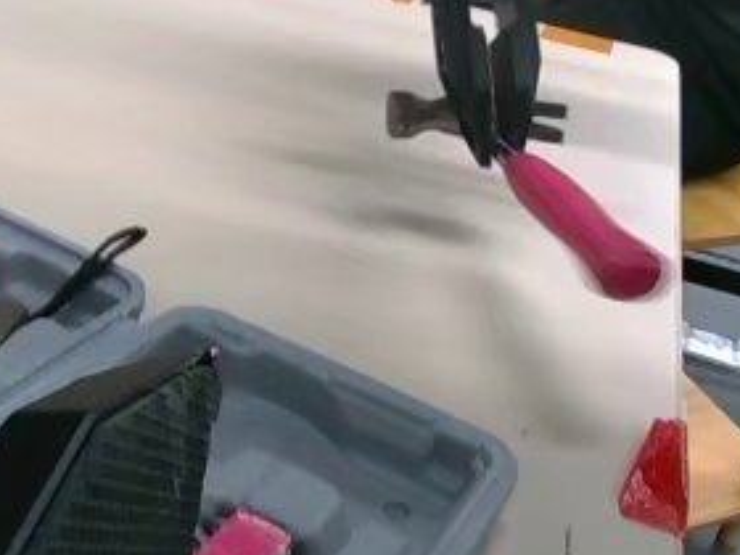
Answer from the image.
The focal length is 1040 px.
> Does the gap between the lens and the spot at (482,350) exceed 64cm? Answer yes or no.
No
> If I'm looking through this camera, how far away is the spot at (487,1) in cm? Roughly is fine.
37
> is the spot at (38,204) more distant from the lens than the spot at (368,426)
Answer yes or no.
Yes
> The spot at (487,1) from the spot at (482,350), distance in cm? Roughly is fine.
13
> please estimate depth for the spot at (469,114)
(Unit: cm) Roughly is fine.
38
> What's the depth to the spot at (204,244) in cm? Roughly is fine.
39
